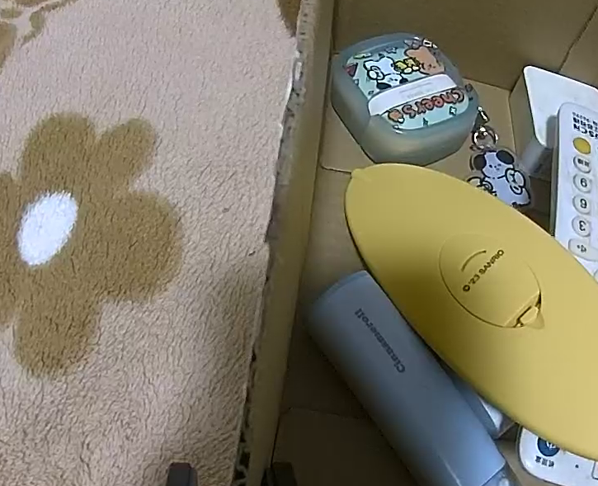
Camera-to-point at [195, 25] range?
24.6cm
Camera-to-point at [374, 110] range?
19.1cm
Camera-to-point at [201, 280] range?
18.7cm
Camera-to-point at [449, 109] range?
19.1cm
